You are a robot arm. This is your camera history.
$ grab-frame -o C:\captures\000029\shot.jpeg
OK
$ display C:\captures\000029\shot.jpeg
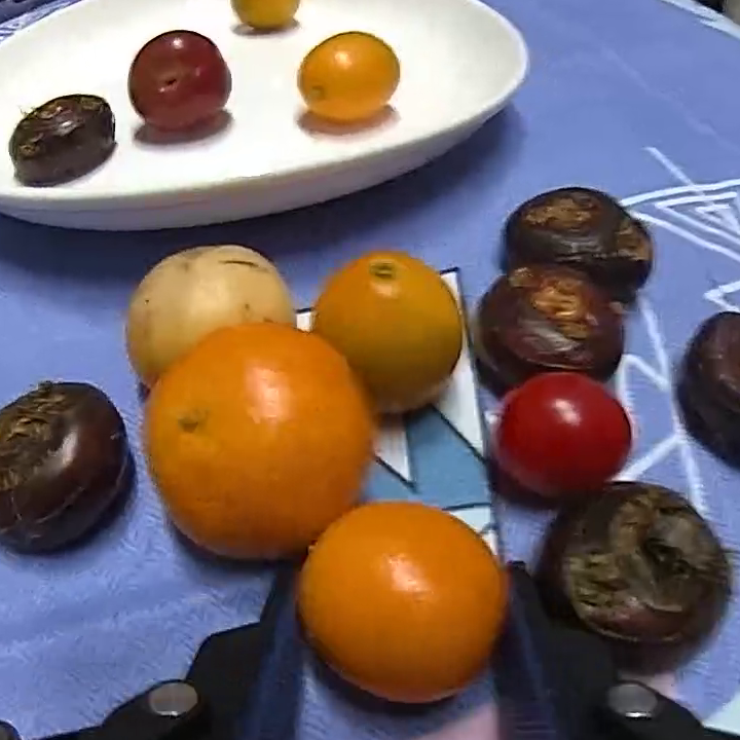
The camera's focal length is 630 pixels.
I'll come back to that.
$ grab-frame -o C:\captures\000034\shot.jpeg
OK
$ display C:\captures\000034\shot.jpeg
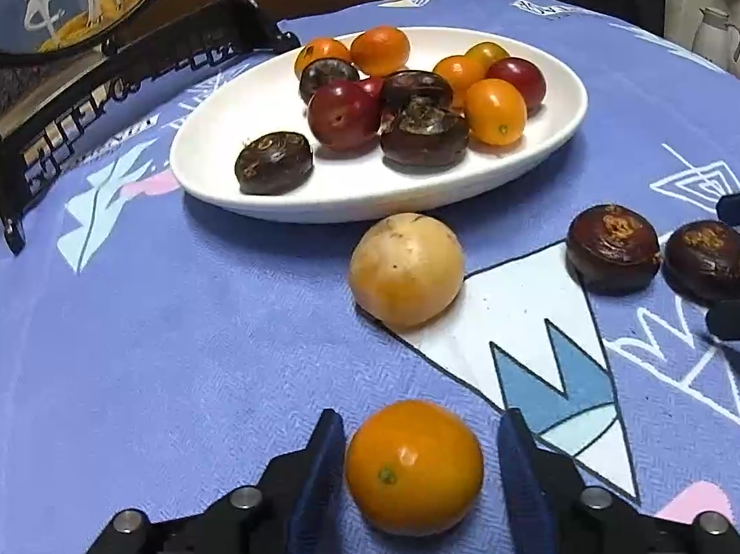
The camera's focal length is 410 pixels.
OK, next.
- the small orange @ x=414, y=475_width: 1.4 in
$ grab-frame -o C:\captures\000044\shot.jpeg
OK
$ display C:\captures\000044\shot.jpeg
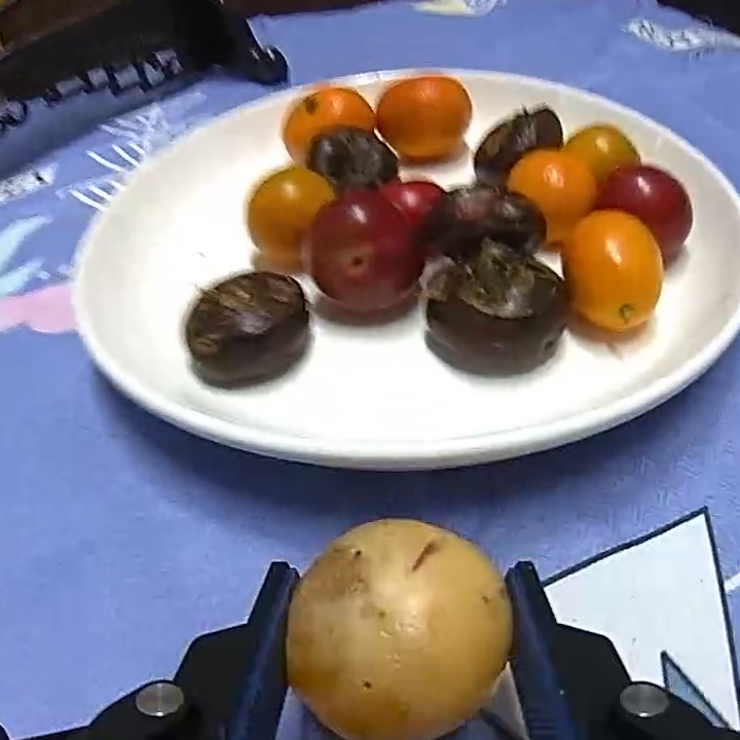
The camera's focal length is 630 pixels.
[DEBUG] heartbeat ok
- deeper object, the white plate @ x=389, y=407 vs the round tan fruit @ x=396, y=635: The white plate
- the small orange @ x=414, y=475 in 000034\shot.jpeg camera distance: 3.5 in
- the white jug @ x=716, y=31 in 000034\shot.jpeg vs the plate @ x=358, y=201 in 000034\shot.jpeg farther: The white jug
